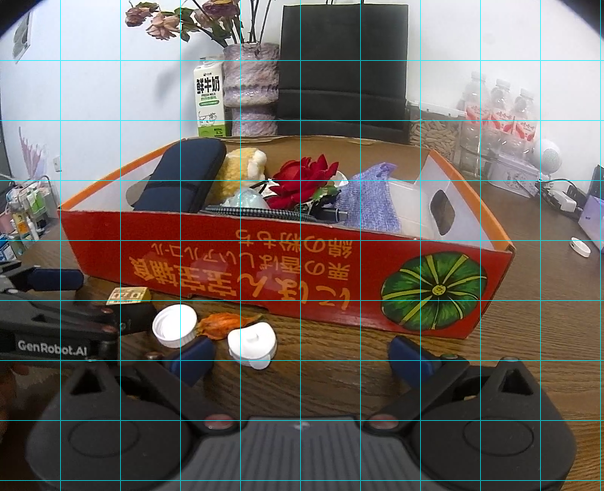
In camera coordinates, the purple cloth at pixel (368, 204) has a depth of 19.8 cm.
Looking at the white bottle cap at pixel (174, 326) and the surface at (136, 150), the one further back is the surface at (136, 150).
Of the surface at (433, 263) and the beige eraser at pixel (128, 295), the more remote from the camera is the beige eraser at pixel (128, 295).
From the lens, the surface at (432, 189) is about 26.0 cm away.
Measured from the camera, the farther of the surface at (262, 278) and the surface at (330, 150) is the surface at (330, 150).
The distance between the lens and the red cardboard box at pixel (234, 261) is 15.3 cm.
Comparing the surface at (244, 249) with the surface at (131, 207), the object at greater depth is the surface at (131, 207).
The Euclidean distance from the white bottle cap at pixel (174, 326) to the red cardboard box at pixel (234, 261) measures 5.8 cm.
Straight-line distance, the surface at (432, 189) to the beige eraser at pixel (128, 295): 29.2 cm.
